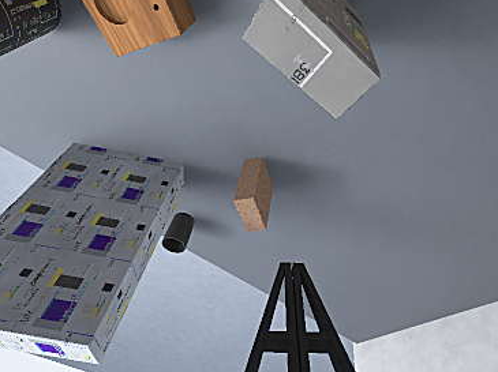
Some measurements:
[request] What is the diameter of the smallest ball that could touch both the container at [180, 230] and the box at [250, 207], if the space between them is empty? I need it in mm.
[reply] 128
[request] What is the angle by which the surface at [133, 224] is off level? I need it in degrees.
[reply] 90
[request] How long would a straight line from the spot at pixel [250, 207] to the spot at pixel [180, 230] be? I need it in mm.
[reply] 167
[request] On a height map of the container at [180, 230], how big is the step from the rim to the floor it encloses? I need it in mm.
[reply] 53
